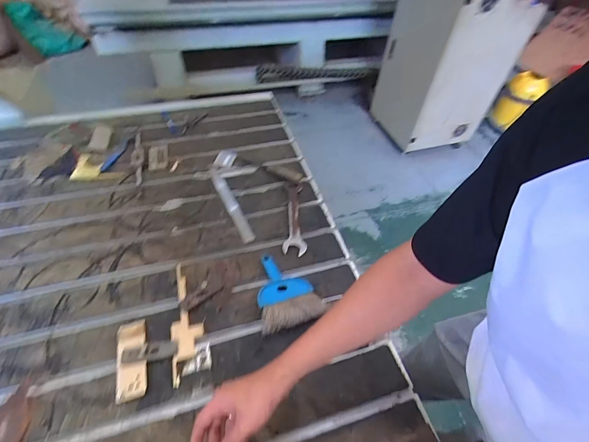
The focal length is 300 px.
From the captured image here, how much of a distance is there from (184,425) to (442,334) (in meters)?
0.55

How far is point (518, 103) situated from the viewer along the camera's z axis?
2.17m

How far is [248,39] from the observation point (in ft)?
7.15

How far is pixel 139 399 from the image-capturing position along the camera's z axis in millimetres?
525

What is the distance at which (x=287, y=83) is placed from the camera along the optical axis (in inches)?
90.15

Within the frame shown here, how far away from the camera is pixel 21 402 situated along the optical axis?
0.52 m

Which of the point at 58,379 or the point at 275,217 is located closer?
the point at 58,379

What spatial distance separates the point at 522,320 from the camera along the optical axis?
0.29 meters

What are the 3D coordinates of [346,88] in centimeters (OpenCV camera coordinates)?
(42.5, -108.0, 246.0)

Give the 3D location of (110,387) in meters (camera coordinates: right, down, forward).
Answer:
(-0.332, 0.301, 0.548)

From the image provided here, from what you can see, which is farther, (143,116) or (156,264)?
(143,116)

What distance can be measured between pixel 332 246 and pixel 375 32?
2351mm

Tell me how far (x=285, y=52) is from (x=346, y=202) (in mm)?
1309

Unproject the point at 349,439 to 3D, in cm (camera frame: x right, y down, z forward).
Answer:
(9.3, 36.8, 50.9)

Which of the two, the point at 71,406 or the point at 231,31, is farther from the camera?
the point at 231,31

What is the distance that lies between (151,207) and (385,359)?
0.68 m

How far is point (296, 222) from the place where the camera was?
30.83 inches

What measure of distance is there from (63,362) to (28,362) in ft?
0.20

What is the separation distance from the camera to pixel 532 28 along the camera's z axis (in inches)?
69.76

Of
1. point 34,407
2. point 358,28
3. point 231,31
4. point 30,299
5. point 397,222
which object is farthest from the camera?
point 358,28

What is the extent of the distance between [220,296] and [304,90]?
212.6cm

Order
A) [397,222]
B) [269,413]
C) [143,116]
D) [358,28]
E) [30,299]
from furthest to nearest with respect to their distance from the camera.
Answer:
[358,28], [397,222], [143,116], [30,299], [269,413]

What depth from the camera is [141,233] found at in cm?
74.5
